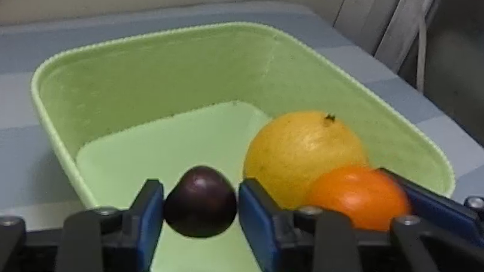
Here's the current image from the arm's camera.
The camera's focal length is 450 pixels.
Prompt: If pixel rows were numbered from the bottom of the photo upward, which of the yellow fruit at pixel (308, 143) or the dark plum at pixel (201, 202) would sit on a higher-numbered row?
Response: the yellow fruit

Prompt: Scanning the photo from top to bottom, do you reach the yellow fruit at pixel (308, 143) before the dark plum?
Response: yes

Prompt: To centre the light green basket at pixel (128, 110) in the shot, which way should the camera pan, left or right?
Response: left

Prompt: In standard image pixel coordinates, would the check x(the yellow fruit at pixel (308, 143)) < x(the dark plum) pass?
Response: no

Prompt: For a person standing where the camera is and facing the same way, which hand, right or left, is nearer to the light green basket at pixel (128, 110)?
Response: left

